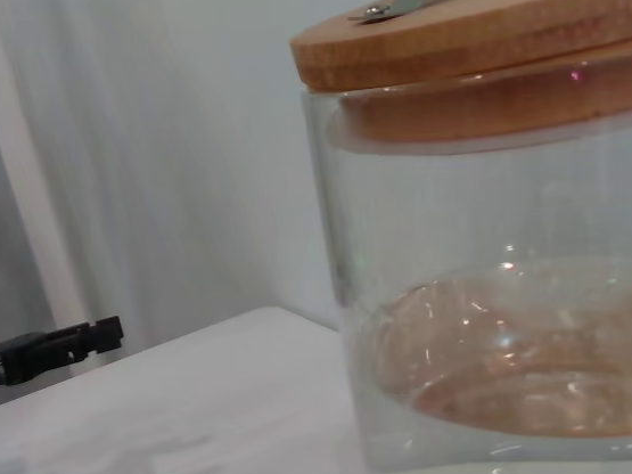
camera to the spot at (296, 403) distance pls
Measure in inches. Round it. 25 inches
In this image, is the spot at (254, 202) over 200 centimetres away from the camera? no
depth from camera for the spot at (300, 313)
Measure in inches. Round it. 32 inches
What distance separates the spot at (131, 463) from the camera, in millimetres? 582 millimetres
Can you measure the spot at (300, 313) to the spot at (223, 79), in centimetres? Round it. 28 centimetres
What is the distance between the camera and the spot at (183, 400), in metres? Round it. 0.67 metres
